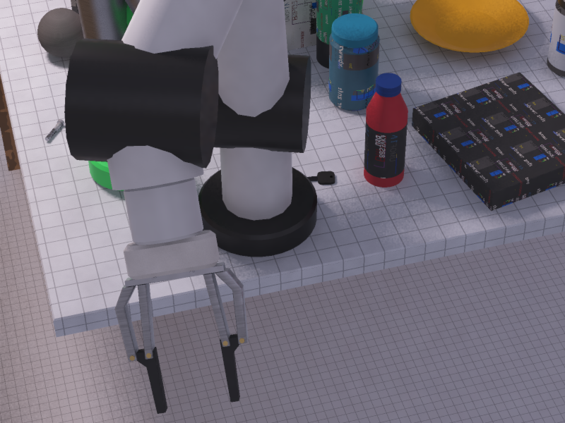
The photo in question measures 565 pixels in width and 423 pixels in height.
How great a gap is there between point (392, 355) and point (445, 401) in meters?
0.131

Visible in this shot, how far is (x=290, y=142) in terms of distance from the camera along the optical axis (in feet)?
4.878

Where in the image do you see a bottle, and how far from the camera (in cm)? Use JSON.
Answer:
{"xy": [385, 133], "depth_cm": 161.9}

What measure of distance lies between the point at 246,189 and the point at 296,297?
37.11 inches

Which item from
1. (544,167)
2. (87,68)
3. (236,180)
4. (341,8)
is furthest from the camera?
(341,8)

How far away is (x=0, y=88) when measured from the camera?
8.551 feet

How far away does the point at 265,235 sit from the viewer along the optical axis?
5.142ft

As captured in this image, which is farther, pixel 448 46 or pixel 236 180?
pixel 448 46

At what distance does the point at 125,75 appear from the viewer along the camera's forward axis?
3.800ft

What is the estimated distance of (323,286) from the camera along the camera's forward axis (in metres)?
2.497

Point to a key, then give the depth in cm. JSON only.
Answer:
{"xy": [324, 178], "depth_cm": 168.6}

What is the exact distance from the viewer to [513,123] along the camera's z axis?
1719 millimetres

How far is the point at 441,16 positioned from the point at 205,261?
85.1 centimetres

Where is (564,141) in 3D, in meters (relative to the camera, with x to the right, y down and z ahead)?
(0.347, -0.086, 1.691)

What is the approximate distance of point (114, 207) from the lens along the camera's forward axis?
1655 millimetres

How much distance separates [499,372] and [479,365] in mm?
37

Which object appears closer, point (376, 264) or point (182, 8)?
point (182, 8)

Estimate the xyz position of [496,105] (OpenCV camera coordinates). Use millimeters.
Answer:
(272, -135, 1745)

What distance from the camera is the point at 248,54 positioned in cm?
136.7
